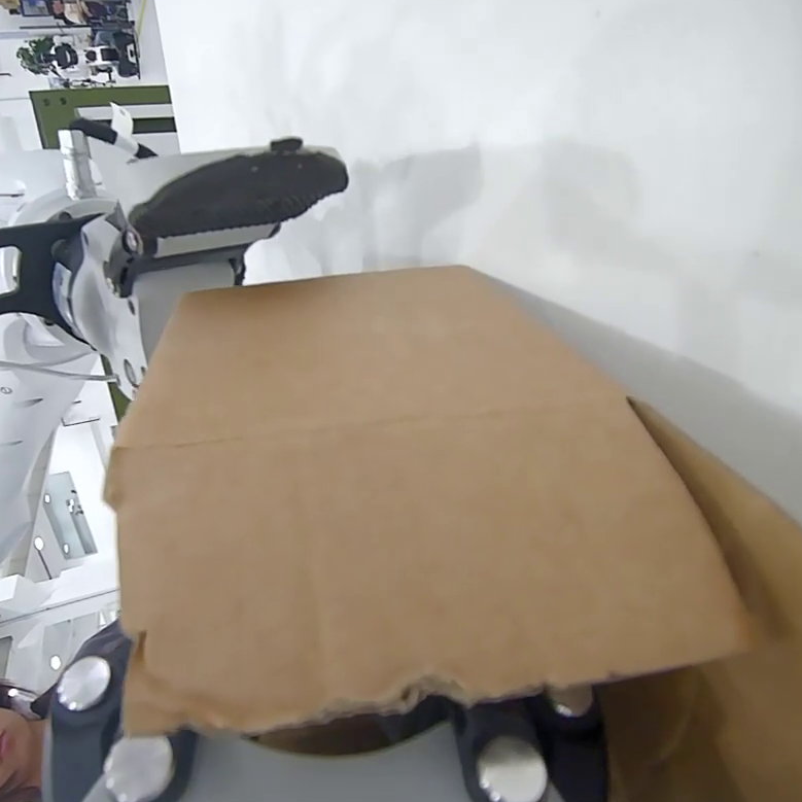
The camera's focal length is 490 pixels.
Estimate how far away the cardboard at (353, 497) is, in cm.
6.7
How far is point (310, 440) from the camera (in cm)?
7.3
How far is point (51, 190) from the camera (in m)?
0.230
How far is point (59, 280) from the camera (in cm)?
20.3
